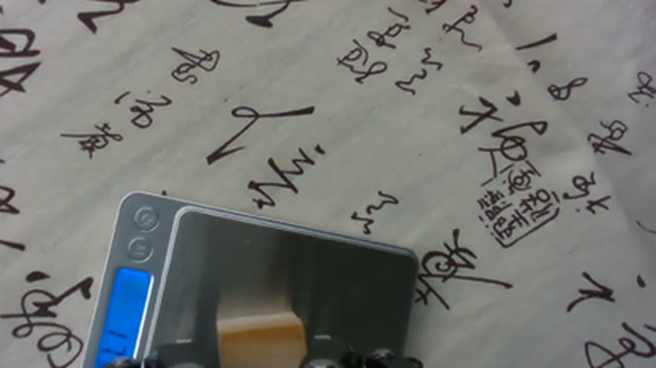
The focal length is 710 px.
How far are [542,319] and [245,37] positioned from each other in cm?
17.5

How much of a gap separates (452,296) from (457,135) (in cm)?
6.9

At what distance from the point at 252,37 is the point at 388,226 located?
0.330 feet

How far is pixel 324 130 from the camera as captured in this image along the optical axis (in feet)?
1.009

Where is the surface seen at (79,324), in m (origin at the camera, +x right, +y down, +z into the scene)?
(-0.101, 0.057, 0.287)

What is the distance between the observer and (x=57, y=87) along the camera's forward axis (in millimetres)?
288

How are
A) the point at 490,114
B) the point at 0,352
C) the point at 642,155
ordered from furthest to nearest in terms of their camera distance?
the point at 642,155, the point at 490,114, the point at 0,352

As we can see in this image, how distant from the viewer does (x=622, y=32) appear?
0.332 meters

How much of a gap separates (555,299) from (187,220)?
0.159 metres

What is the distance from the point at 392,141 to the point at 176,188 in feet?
0.313

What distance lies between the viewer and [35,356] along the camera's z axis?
0.283 m

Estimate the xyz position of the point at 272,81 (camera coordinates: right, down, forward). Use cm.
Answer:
(-2.4, -4.4, 30.4)

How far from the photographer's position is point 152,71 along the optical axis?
0.295m

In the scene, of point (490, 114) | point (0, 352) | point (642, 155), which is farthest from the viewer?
point (642, 155)

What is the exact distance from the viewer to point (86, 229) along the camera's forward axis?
0.947 feet

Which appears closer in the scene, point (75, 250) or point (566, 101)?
point (75, 250)

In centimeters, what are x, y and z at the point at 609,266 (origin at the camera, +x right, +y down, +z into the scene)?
(11.5, 3.3, 30.7)

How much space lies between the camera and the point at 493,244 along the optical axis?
1.037 ft

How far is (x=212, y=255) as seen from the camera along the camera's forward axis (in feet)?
0.937

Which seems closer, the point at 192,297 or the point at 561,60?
the point at 192,297

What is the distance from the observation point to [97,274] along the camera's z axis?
28.9cm

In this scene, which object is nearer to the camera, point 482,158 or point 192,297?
point 192,297

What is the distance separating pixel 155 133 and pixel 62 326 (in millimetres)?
87
